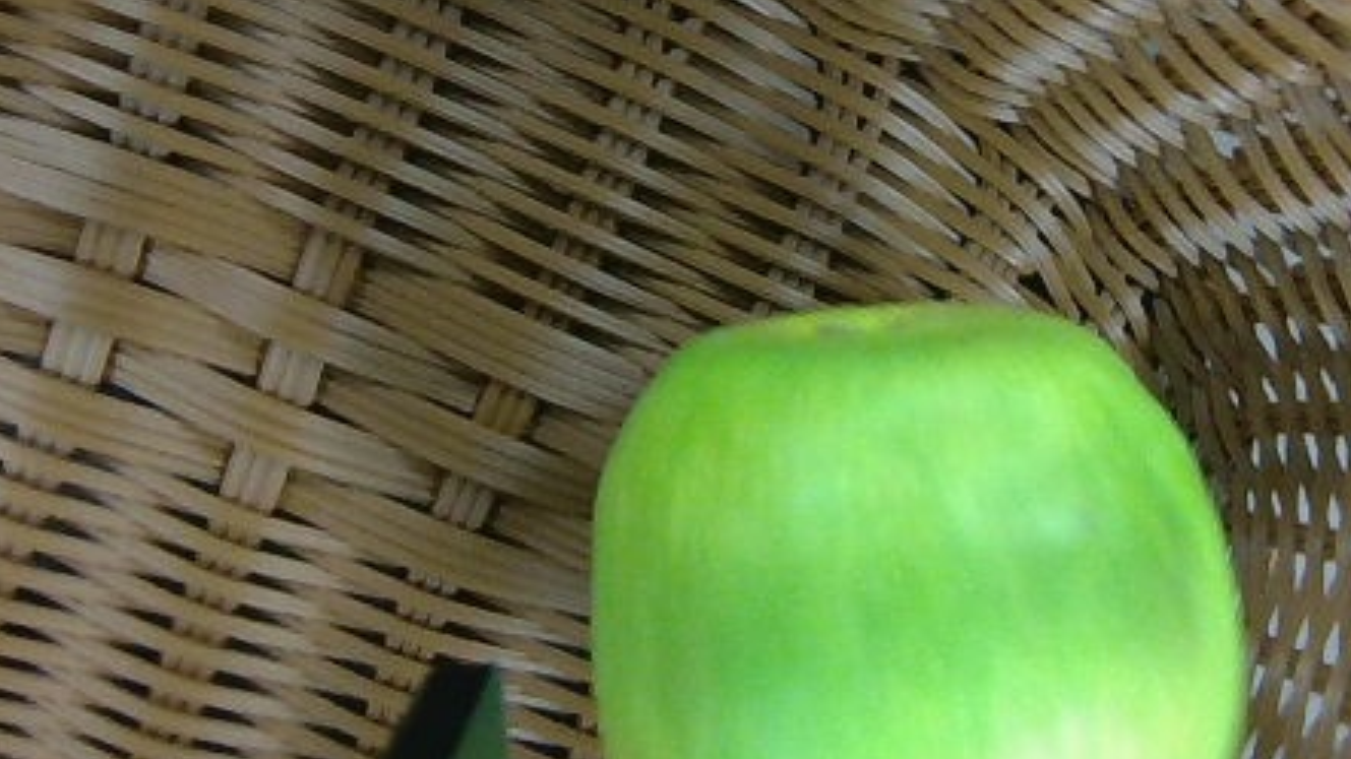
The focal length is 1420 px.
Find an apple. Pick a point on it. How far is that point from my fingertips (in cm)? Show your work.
Where the fingertips would meet: at (929, 694), depth ≈ 16.0 cm
Apple: at (922, 666), depth ≈ 15.7 cm
Ahead = object depth - fingertip depth = 15.7 - 16.0 = -0.3 cm
Right of the fingertips ≈ -0.1 cm
Down from the fingertips ≈ -0.4 cm
Straight-line distance = √(ahead² + right² + down²) = √((-0.3)² + (-0.1)² + (-0.4)²) = 0.5 cm
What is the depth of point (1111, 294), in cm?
23.4
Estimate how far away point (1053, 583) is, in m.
0.161
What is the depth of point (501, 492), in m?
0.219
